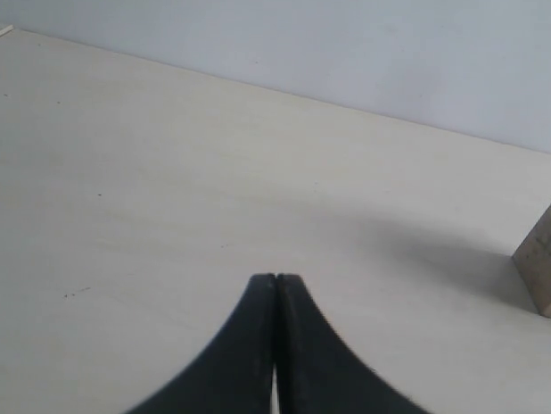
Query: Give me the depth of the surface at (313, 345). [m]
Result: 0.082
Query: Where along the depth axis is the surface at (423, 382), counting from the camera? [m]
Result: 0.326
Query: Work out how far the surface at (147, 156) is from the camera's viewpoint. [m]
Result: 0.469
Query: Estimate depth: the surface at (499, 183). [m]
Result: 0.598
